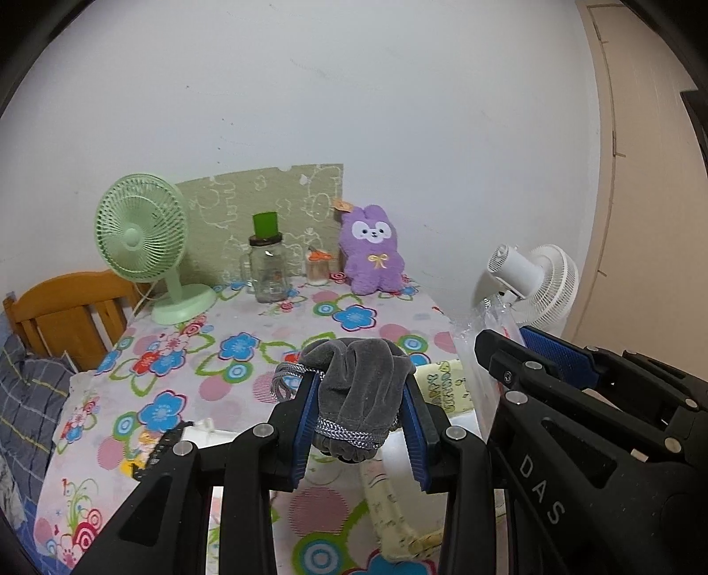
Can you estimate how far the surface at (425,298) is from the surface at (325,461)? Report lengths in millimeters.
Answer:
414
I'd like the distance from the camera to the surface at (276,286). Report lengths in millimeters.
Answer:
545
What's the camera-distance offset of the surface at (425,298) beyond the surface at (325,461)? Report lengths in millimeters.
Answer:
323
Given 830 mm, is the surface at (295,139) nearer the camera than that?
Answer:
Yes.
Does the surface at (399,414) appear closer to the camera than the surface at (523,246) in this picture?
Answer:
Yes.
